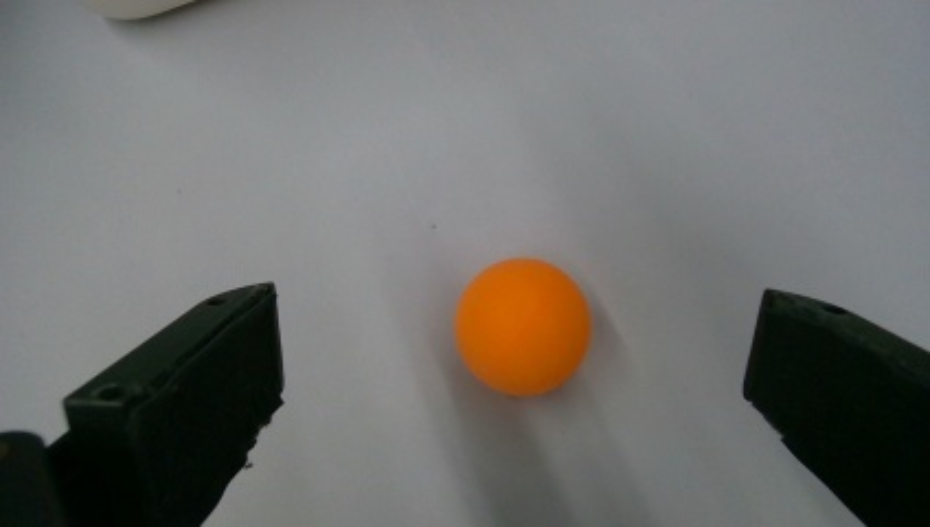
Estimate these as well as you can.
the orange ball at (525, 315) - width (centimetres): 3.7
